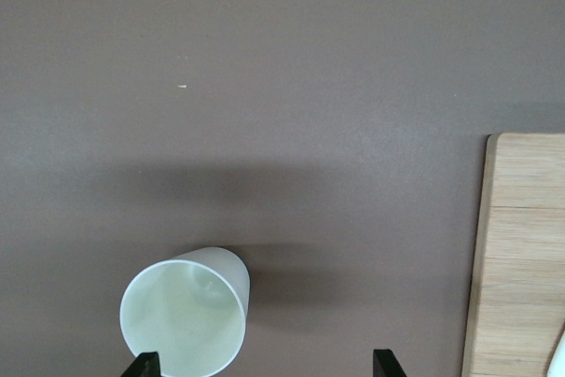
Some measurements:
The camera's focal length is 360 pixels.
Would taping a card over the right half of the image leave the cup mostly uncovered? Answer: yes
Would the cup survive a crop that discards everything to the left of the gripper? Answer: no
